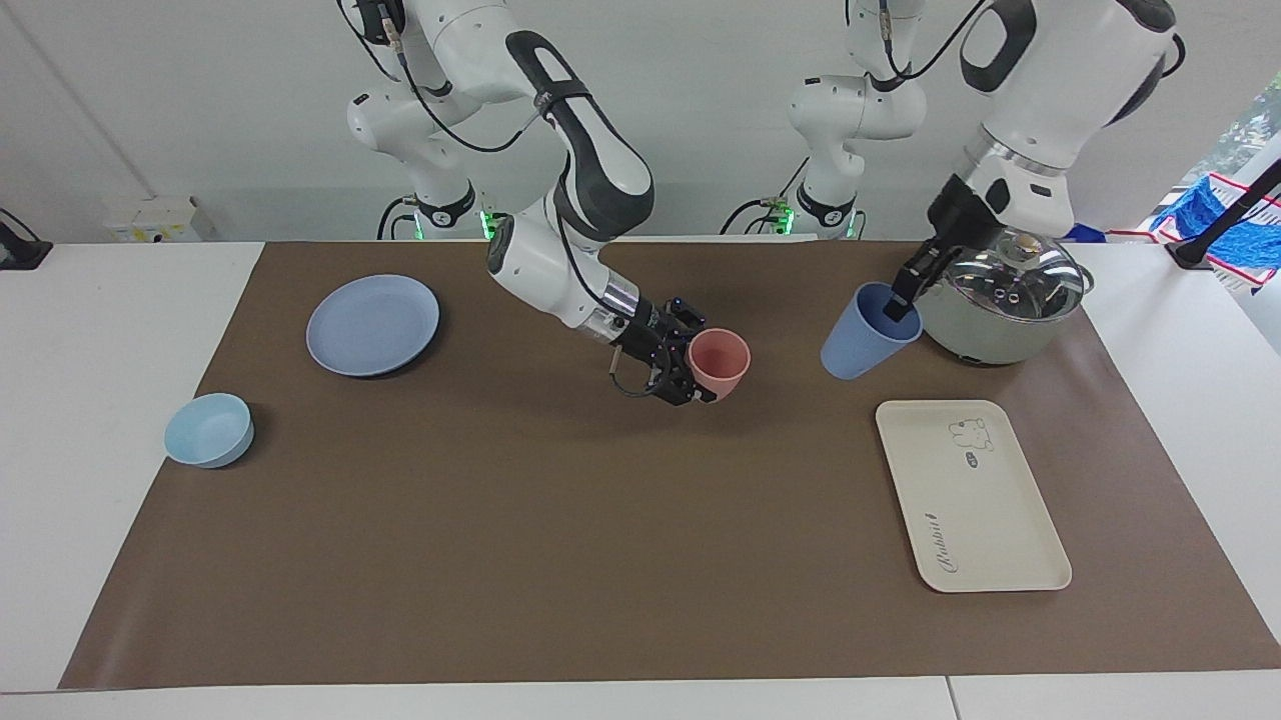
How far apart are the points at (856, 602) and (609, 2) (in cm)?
139.0
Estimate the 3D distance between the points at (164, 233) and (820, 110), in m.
1.908
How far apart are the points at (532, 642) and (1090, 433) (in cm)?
94.1
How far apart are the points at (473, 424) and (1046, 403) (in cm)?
96.3
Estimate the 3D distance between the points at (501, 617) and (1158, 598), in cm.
91.4
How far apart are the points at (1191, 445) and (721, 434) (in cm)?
77.4
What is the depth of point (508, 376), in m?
1.052
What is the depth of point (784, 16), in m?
1.498
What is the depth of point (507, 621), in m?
0.824
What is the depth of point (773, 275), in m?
1.207
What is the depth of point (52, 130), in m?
1.653
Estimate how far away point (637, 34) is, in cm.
152.8
